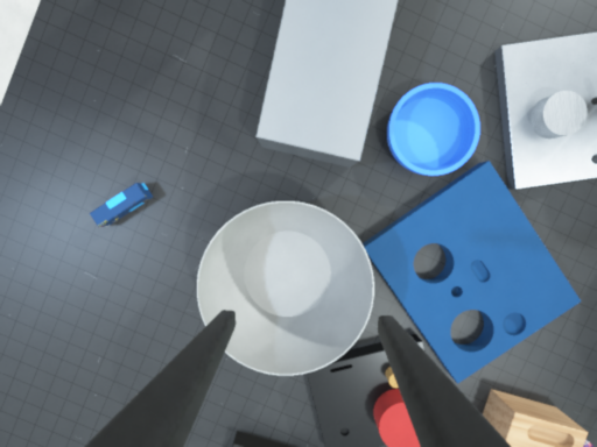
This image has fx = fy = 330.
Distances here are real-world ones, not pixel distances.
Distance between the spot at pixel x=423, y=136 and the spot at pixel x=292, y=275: 19.1 cm
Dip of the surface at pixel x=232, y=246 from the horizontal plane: 59°
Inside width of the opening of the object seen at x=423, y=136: 7.6 cm
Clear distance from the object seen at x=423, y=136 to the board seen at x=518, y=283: 1.2 cm
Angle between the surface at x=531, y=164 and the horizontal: 0°
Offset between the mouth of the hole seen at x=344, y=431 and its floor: 0.3 cm
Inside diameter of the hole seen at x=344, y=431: 0.9 cm
